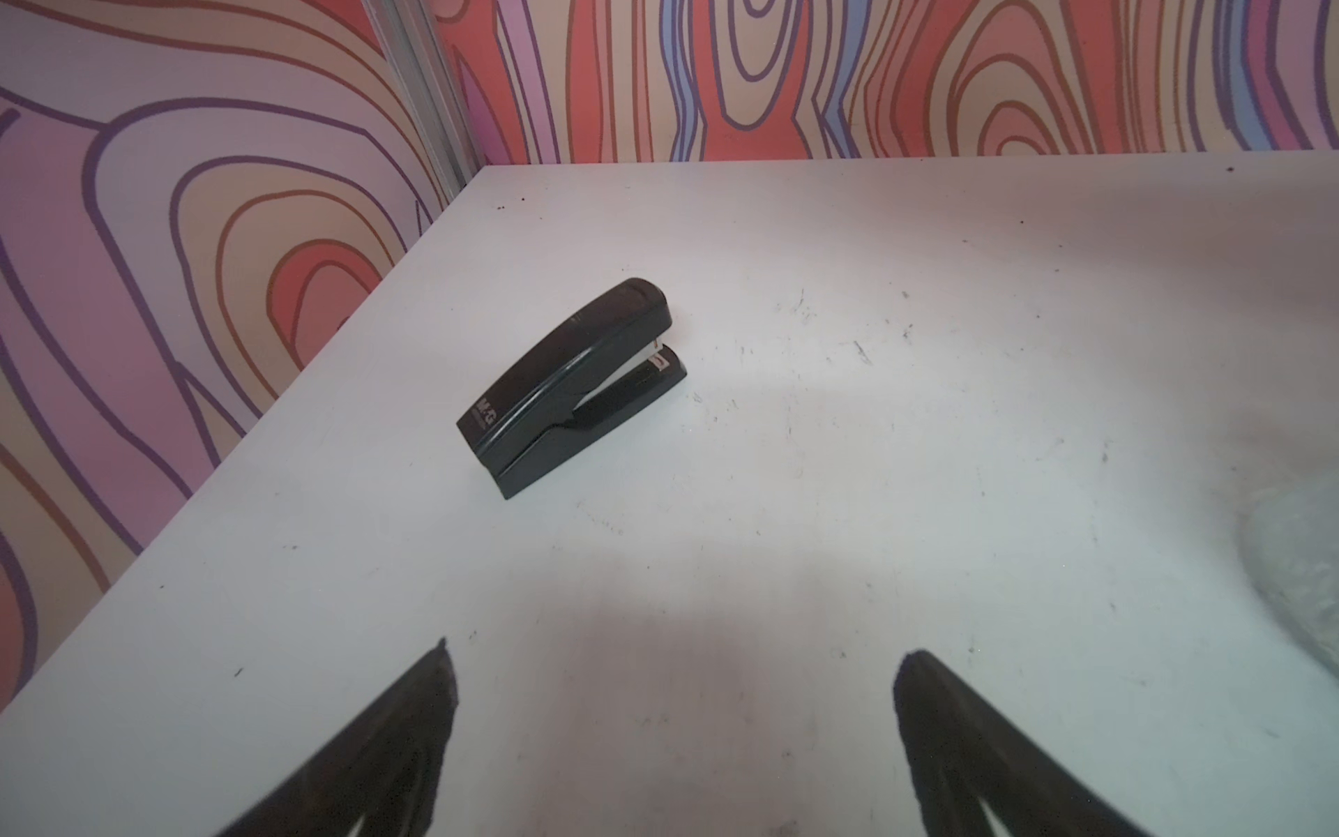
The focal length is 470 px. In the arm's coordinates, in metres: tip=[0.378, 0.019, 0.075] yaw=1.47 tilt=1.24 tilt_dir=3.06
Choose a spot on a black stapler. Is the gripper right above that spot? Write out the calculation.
Black stapler: at (572, 384)
Spot straight below the gripper: (686, 748)
Offset right in the picture ~ -0.042 m
Offset up in the picture ~ 0.110 m
Picture right, in the arm's axes = (cos(yaw), sin(yaw)) = (cos(1.47), sin(1.47)) = (0.101, 0.995)
Picture up, in the arm's axes = (-sin(yaw), cos(yaw)) = (-0.995, 0.101)
Move = offset right * picture right + offset up * picture up = -0.042 * (0.101, 0.995) + 0.110 * (-0.995, 0.101) = (-0.114, -0.031) m
New position = tip + move = (0.378, 0.019) + (-0.114, -0.031) = (0.264, -0.012) m
Length of the move = sqrt((-0.114)**2 + (-0.031)**2) = 0.118 m
Lined up (within 0.02 m)? 0.118 >= 0.02, so no
